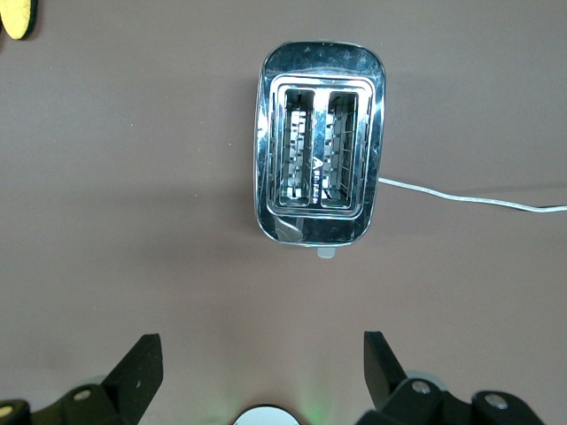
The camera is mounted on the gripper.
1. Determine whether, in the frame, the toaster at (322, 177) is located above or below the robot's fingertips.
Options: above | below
above
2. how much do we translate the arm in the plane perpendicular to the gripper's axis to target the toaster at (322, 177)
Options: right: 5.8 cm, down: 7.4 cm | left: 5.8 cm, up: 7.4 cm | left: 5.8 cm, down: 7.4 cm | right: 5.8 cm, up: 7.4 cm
right: 5.8 cm, up: 7.4 cm
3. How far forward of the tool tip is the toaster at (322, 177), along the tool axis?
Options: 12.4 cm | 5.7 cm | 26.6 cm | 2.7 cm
26.6 cm
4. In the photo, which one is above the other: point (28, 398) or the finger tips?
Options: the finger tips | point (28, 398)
the finger tips
